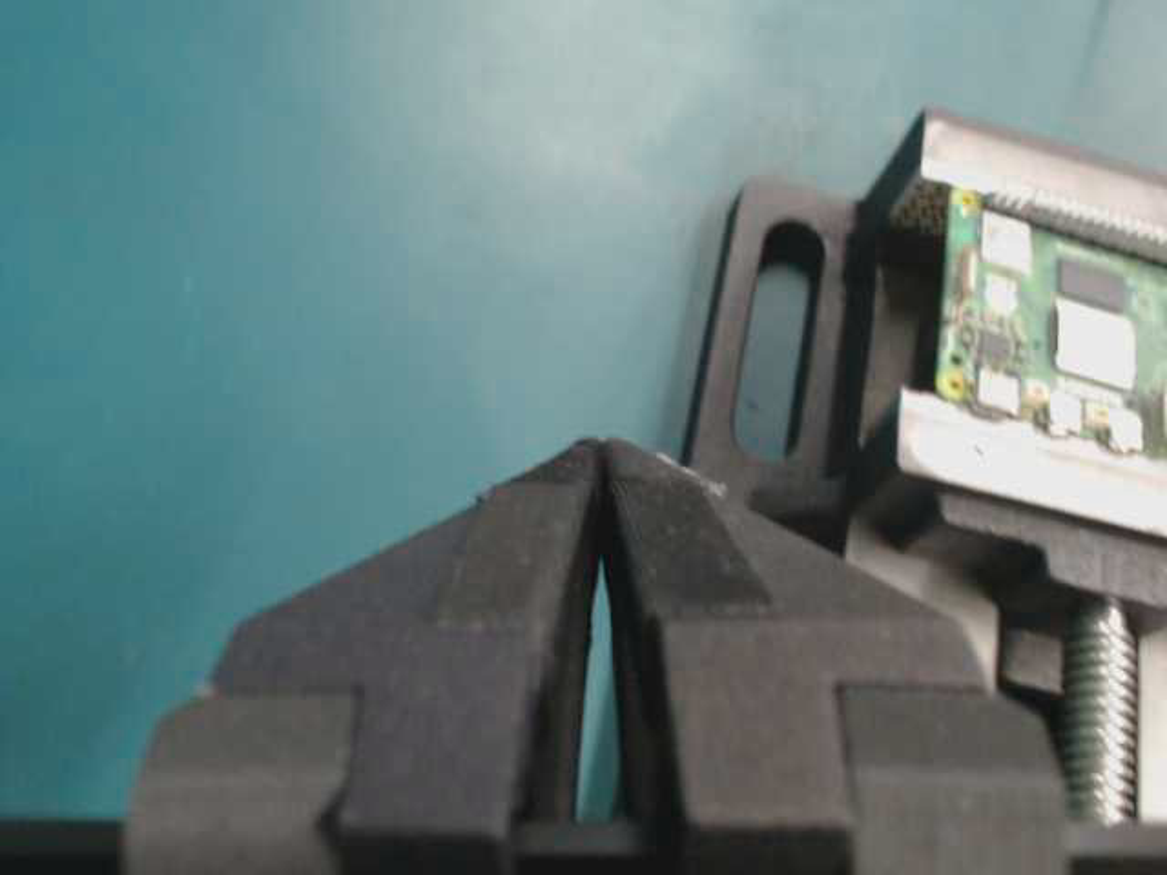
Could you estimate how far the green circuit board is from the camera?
0.247 m
